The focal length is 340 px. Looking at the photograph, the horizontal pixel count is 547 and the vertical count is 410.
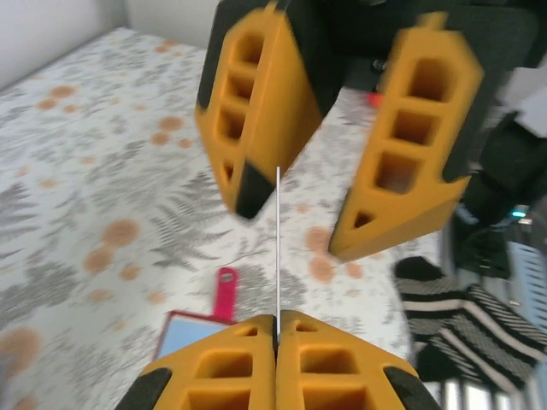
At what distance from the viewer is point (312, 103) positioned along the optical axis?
0.134m

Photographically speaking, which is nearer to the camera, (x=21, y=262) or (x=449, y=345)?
(x=449, y=345)

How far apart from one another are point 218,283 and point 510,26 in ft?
1.091

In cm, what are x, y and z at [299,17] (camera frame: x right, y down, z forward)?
(0.9, -6.0, 10.6)

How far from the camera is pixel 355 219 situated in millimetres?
91

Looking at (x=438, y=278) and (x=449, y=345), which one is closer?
(x=449, y=345)

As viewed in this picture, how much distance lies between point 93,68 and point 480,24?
0.693 meters

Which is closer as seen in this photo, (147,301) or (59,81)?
(147,301)

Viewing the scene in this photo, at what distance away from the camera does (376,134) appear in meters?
0.086

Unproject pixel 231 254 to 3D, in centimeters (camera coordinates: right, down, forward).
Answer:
(-4.5, 5.7, 39.0)

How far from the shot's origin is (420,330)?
0.345 metres

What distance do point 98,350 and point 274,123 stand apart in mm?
300

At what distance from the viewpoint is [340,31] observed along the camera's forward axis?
123 mm

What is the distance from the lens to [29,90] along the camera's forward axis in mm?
555

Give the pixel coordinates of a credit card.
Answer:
(279, 248)

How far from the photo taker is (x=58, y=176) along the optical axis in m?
0.440

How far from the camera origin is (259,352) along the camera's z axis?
0.226ft

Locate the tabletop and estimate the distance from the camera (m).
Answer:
(103,171), 0.454 m

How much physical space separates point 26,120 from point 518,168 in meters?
0.660
